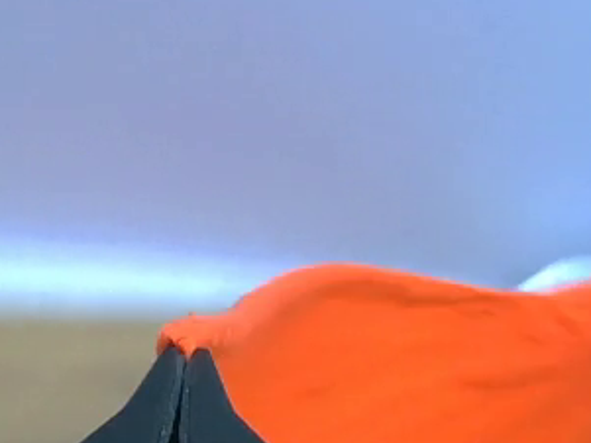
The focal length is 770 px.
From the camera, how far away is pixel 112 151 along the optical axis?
585 millimetres

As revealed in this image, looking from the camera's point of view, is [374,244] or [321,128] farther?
[374,244]

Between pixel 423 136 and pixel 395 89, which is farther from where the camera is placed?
pixel 423 136

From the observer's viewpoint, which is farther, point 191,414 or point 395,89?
point 395,89

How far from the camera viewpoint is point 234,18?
53.3 centimetres

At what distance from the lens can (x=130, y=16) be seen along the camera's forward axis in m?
0.503

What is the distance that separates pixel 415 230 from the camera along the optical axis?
805 mm

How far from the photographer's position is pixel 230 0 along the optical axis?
52.1 centimetres

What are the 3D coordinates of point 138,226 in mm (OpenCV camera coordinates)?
(-137, 4, 659)

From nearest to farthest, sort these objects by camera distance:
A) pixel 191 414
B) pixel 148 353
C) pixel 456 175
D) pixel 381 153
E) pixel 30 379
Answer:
1. pixel 191 414
2. pixel 30 379
3. pixel 148 353
4. pixel 381 153
5. pixel 456 175

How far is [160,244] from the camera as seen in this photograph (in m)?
0.685

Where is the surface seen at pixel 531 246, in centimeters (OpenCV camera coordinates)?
(26.8, 3.0, 91.1)

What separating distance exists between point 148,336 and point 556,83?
16.43 inches

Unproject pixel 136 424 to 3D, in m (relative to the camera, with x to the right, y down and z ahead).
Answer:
(-0.021, 0.027, 0.100)

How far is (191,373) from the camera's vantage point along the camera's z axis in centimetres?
12.6

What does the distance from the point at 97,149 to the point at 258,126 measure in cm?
12.9

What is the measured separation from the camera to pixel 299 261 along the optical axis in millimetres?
780

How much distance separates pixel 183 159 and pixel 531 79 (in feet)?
1.008

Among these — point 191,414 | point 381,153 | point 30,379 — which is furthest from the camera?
point 381,153

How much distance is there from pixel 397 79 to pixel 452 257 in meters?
0.300

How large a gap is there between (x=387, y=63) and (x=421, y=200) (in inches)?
7.64

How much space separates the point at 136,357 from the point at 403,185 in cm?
30.2

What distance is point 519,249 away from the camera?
0.910 meters
